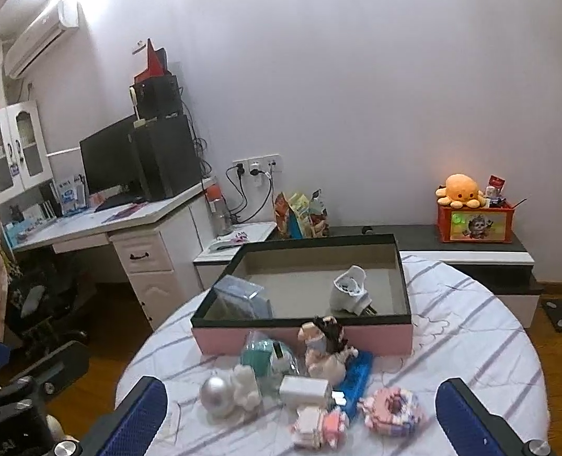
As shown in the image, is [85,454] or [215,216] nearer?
[85,454]

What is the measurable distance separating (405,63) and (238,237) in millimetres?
1121

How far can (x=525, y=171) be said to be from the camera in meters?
1.197

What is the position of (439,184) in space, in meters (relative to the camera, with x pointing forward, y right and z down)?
(1.374, 0.730, -0.229)

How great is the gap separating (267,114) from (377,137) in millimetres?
521

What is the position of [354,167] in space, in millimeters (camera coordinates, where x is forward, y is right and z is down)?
(1477, 337, -292)

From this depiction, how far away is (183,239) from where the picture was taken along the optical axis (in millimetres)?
1417

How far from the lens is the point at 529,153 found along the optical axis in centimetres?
116.4

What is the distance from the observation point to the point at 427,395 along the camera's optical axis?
280 mm

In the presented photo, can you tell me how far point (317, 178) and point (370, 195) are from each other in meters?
0.267

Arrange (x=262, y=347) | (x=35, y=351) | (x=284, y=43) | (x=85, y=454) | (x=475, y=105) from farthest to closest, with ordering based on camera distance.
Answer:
(x=35, y=351) → (x=284, y=43) → (x=475, y=105) → (x=262, y=347) → (x=85, y=454)

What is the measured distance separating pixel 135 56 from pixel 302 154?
3.227 ft

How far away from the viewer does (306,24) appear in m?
1.279

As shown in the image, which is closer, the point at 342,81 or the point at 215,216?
the point at 342,81

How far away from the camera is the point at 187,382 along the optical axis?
0.367 metres

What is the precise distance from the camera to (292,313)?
1.534 feet

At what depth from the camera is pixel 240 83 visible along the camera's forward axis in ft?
4.838

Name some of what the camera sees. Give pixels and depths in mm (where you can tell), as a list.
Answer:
- pink brick ring [392, 408]
- clear case [243, 296]
- white block [301, 389]: 289 mm
- silver ball [217, 394]: 305 mm
- doll figurine [327, 345]: 330 mm
